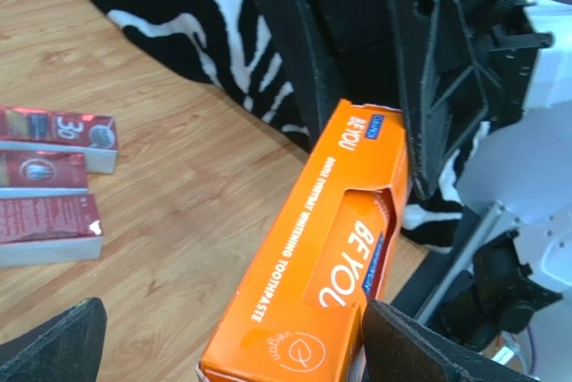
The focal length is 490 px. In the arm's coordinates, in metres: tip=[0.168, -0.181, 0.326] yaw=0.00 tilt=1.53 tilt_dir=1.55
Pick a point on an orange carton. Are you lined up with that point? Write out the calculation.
Orange carton: at (280, 366)
Where the gripper would land if lowered vertically: (233, 313)
Offset right in the image ≈ 0.006 m
Offset up in the image ≈ -0.026 m
Image right, in the arm's axes = (cos(yaw), sin(yaw)) = (cos(0.00), sin(0.00)) = (1.000, 0.000)
Image up, in the arm's axes = (-sin(yaw), cos(yaw)) = (0.000, 1.000)
Move = offset right × image right + offset up × image up = 0.006 × (1.000, 0.000) + (-0.026) × (0.000, 1.000) = (0.006, -0.026) m
New position = tip + move = (0.168, -0.181) + (0.006, -0.026) = (0.174, -0.207) m
Distance to move = √(0.006² + (-0.026)²) = 0.027 m
Lined up (within 0.02 m)? 0.027 ≥ 0.02, so no
